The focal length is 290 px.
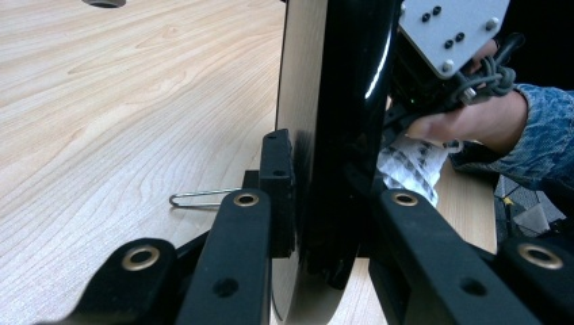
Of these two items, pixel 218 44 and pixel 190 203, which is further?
pixel 218 44

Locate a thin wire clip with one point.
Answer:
[203, 198]

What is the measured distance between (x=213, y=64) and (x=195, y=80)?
0.040 m

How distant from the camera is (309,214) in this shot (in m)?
0.075

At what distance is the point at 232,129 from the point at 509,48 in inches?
8.51

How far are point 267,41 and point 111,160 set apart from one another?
27.2 centimetres

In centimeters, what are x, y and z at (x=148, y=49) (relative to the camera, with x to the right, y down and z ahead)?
(-15.1, -12.3, 31.8)

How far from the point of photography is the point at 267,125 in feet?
0.965

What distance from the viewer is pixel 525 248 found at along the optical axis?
60 mm

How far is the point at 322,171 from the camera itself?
0.071m

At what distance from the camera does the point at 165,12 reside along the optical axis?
0.378 meters

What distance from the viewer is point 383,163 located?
0.769 ft

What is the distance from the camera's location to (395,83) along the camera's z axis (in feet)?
0.726

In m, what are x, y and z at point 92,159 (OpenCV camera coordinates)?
(-0.143, -0.003, 0.215)

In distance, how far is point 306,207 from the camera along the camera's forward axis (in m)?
0.076

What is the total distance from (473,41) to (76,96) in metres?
0.297

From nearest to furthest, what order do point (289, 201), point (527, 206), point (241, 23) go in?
point (289, 201) → point (241, 23) → point (527, 206)

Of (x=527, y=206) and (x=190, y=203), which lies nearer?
(x=190, y=203)
